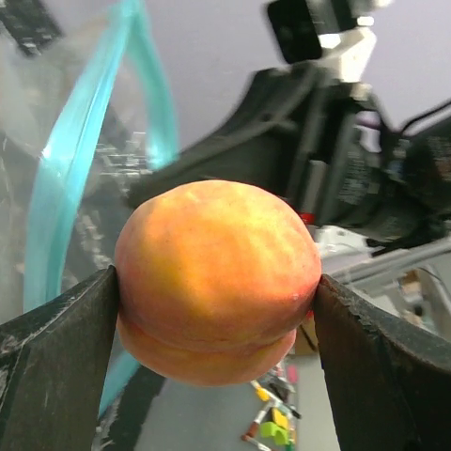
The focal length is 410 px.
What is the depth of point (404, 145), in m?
0.254
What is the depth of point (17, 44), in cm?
56.2
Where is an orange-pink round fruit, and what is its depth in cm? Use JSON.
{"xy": [217, 262], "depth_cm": 12.2}
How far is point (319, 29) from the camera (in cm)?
23.6
